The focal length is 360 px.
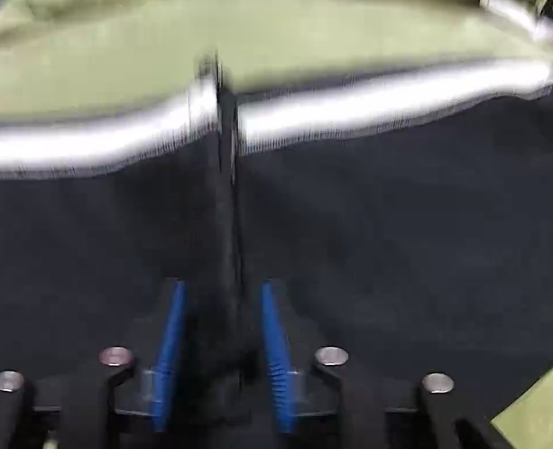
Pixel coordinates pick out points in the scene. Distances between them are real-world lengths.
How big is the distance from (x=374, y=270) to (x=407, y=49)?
0.334 metres

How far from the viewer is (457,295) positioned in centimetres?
16.7

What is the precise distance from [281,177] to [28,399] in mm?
192

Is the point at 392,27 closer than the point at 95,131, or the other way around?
the point at 95,131

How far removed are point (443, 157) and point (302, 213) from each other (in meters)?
0.110

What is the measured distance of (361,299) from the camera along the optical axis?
172 mm

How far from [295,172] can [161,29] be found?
1.326 ft

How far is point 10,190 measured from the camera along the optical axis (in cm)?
20.6

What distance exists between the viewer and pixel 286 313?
0.104 meters

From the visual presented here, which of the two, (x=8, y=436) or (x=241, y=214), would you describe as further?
(x=241, y=214)

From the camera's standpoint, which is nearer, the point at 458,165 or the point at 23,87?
the point at 458,165

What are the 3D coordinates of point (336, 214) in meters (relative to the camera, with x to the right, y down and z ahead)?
(0.035, -0.005, 0.208)

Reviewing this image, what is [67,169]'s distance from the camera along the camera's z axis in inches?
8.78

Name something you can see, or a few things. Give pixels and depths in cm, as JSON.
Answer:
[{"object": "black pants", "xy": [419, 238], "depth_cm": 19.1}]

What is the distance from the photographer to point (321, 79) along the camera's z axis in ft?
0.916

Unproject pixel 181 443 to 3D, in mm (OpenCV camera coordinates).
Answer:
(-36, 93, 126)

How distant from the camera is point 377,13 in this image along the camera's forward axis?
1.578 feet

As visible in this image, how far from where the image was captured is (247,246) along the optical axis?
0.195 meters
